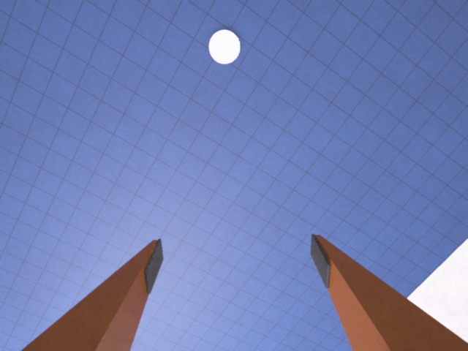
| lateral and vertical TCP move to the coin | 0.006 meters to the left and 0.093 meters up |
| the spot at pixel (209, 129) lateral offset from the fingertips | 0.018 meters to the left |
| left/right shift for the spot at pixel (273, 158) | 0.029 meters to the right |
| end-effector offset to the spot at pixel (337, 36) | 0.068 meters to the right, 0.099 meters up and 0.095 meters forward |
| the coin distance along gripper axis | 0.091 meters |
